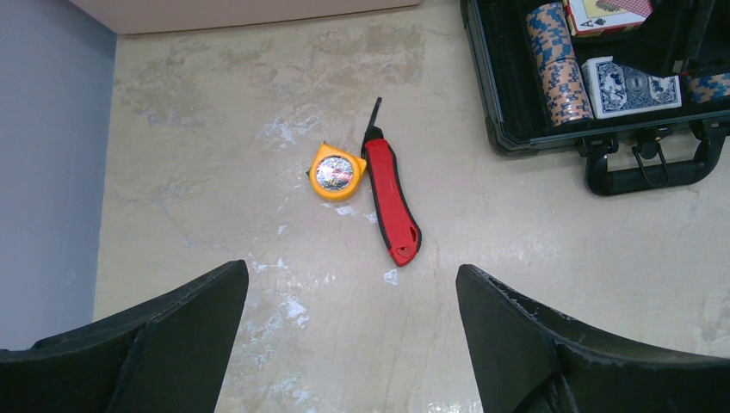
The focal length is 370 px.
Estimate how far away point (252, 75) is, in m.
0.459
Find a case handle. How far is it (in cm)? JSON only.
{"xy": [675, 174], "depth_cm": 38.7}
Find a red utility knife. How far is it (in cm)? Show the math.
Position in the image: (399, 228)
Endpoints: (369, 124), (409, 261)
Size in the image = √((409 - 369)² + (261 - 124)²) = 143 px
Actual size ≈ 16.5 cm
Distance = focal length × actual size / size in the image = 370 × 16.5 / 143 = 42.7 cm
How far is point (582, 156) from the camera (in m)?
0.387
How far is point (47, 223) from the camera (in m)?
0.397
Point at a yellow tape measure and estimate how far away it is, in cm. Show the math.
Position in the image: (338, 168)
Endpoints: (312, 164), (357, 185)
Size in the image = √((357 - 312)² + (185 - 164)²) = 50 px
Actual size ≈ 5.5 cm
Distance = focal length × actual size / size in the image = 370 × 5.5 / 50 = 40.7 cm
